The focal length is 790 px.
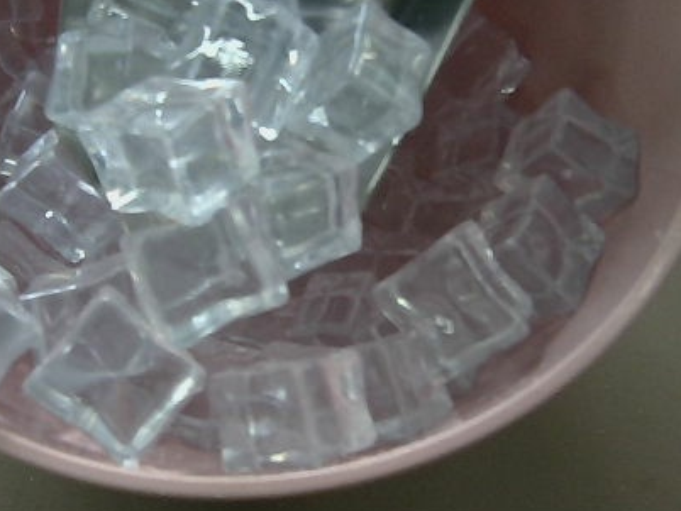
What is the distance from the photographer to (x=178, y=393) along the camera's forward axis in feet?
0.474

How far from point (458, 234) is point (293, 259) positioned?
0.148 feet

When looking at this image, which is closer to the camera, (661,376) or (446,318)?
(446,318)

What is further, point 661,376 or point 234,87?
point 661,376

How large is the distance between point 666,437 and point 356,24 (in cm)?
15.9

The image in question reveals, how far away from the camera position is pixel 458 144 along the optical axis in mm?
228

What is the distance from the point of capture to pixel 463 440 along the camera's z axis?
5.64 inches

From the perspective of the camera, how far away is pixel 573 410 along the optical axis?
242mm

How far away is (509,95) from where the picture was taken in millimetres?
230

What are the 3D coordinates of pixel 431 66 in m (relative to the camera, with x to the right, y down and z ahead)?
(0.019, -0.040, 0.170)

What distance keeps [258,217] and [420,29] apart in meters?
0.062

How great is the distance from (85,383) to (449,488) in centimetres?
12.7

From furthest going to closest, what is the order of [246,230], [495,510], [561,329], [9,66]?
1. [495,510]
2. [9,66]
3. [561,329]
4. [246,230]

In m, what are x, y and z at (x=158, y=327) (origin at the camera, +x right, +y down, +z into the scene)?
(-0.033, 0.013, 0.143)

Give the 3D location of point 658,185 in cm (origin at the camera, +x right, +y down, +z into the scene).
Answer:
(6.8, -1.5, 17.5)

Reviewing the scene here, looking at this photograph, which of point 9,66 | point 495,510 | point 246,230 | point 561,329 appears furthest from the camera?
point 495,510

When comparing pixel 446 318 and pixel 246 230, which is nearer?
pixel 246 230

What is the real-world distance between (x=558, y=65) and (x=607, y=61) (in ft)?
0.063

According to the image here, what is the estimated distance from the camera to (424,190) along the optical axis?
232 mm

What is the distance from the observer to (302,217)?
147 millimetres

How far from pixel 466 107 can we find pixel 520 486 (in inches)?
4.36

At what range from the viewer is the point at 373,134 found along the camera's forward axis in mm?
158

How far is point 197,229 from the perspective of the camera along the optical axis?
13.9 cm
